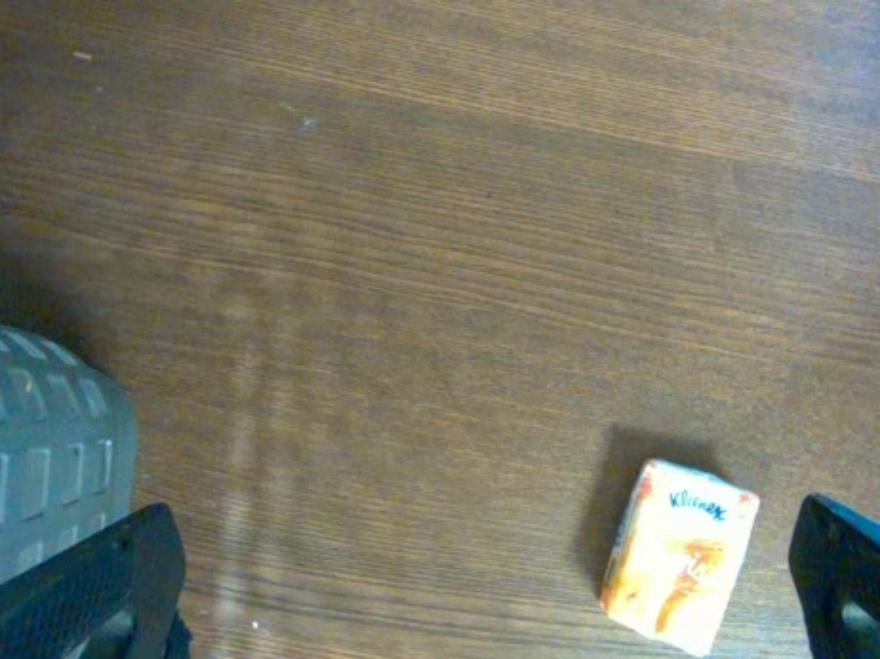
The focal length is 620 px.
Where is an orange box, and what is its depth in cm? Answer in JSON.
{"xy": [690, 515], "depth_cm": 28.8}
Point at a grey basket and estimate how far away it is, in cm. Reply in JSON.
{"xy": [8, 431], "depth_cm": 20.6}
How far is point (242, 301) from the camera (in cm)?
32.0
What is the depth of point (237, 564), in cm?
30.5
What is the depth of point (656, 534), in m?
0.29
